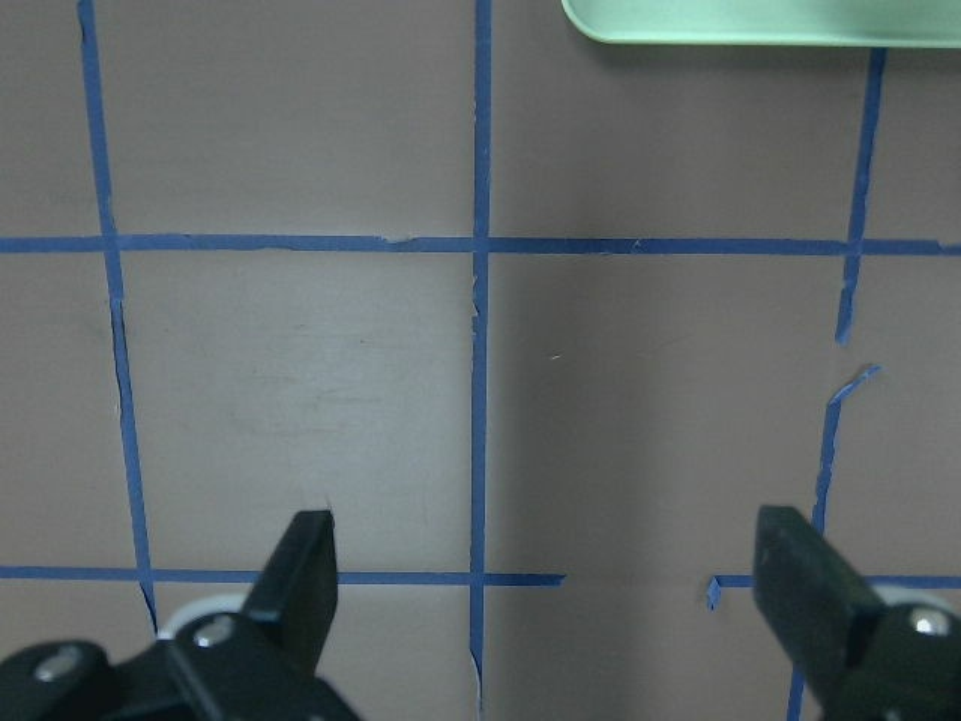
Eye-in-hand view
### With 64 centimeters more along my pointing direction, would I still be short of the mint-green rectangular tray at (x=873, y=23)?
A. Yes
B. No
B

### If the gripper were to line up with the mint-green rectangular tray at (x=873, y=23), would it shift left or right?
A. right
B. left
A

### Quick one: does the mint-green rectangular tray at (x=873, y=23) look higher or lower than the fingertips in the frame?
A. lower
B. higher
B

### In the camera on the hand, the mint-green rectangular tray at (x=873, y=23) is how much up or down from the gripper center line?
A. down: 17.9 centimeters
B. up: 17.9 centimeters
B

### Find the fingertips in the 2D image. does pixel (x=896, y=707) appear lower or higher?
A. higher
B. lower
B

